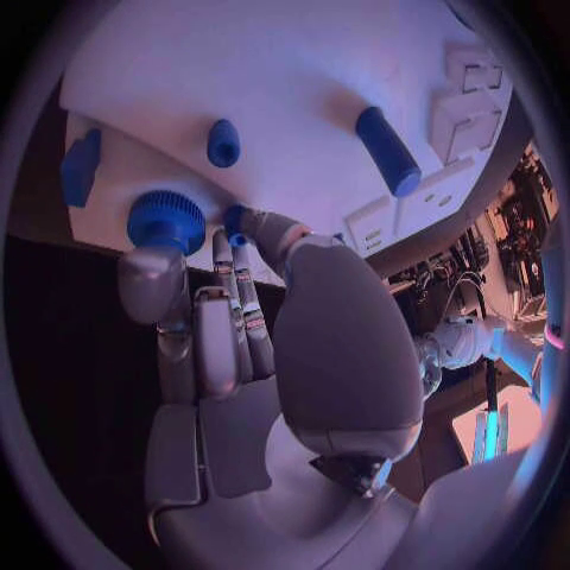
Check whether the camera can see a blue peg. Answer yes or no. yes
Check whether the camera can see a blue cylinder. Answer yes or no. yes
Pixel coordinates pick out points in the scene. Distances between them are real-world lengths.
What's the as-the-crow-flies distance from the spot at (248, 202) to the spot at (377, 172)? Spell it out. ten centimetres
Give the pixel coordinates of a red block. not in the image
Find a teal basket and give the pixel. teal basket not visible
